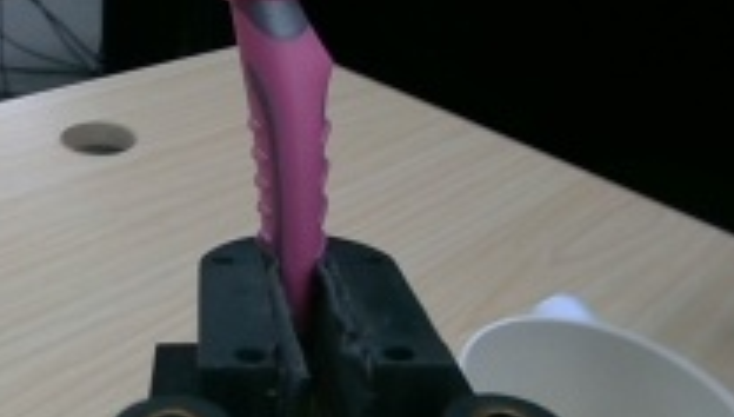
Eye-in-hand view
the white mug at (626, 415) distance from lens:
24.0 cm.
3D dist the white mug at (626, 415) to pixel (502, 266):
20.8 cm.
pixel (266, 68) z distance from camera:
9.2 cm.
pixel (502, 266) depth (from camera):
44.6 cm.
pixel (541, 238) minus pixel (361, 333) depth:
39.8 cm.
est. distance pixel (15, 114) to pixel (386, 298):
47.4 cm.
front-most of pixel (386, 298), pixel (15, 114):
Pixel (386, 298).
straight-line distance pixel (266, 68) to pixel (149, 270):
30.3 cm.
